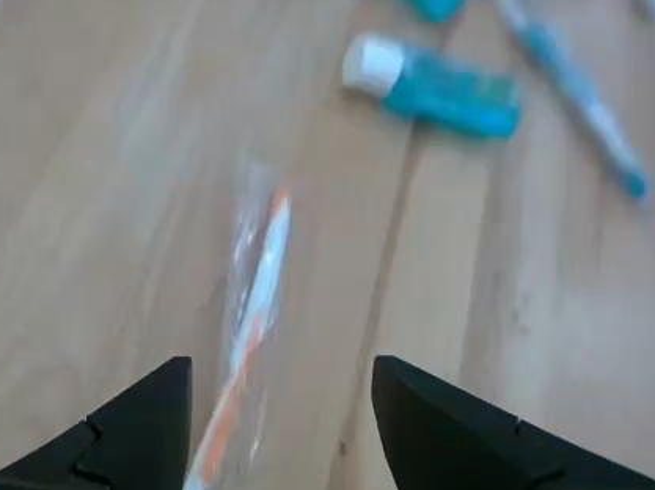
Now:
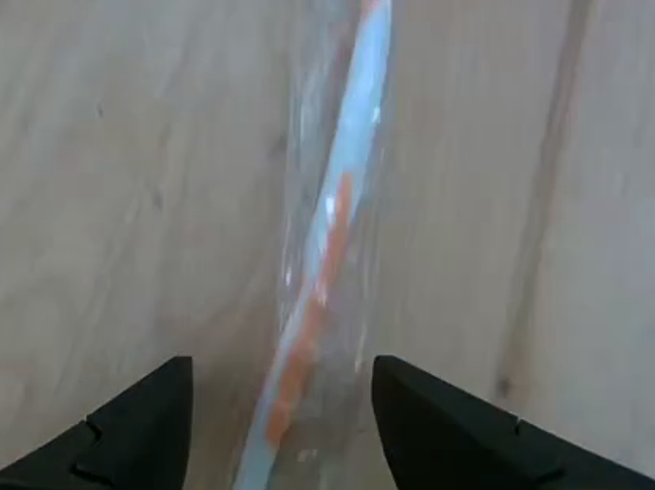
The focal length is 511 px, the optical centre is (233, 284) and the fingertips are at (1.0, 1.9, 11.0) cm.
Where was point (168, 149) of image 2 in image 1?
[147, 281]
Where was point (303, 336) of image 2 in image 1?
[228, 412]
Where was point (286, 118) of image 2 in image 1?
[224, 268]
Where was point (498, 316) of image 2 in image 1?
[342, 406]
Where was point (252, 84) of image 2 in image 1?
[203, 243]
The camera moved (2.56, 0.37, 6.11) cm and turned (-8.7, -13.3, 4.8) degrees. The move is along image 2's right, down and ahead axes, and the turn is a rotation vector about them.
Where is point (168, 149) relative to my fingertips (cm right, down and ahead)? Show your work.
In image 1: (147, 281)
Lens distortion: small
Corrected for the turn = (147, 281) rotated by (8.7, 13.3, -4.8) degrees = (263, 205)
Parallax in x = 263 - 168 = 95 px
Pixels from centre = 263 - 233 = 30 px
Depth = (focal length * move right - pixels from centre * move ahead) / parallax = (511 * 2.56 - 30 * 6.11) / 95 = (1308.16 - 183.3) / 95 = 1124.86 / 95 = 11.8 cm
Right of the camera = (x - centre x) * depth / focal length = (168 - 233) * 11.8 / 511 = -1.5 cm
Down from the camera = (y - centre y) * depth / focal length = (149 - 284) * 11.8 / 511 = -3.1 cm
Offset = (right, down, depth) - fingertips = (-1.5, -3.1, 11.8) - (1.0, 1.9, 11.0) = (-2.5, -5.0, 0.8) cm
Between the fingers? no
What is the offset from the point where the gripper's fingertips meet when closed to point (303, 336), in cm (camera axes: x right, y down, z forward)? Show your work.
In image 1: (228, 412)
Lens distortion: small
Corrected for the turn = (228, 412) rotated by (8.7, 13.3, -4.8) degrees = (355, 329)
Parallax in x = 355 - 303 = 52 px
Pixels from centre = 355 - 233 = 122 px
Depth = (focal length * move right - pixels from centre * move ahead) / parallax = (511 * 2.56 - 122 * 6.11) / 52 = (1308.16 - 745.42) / 52 = 562.74 / 52 = 10.8 cm
Right of the camera = (x - centre x) * depth / focal length = (303 - 233) * 10.8 / 511 = 1.5 cm
Down from the camera = (y - centre y) * depth / focal length = (336 - 284) * 10.8 / 511 = 1.1 cm
Offset = (right, down, depth) - fingertips = (1.5, 1.1, 10.8) - (1.0, 1.9, 11.0) = (0.5, -0.8, -0.2) cm
Between the fingers? yes
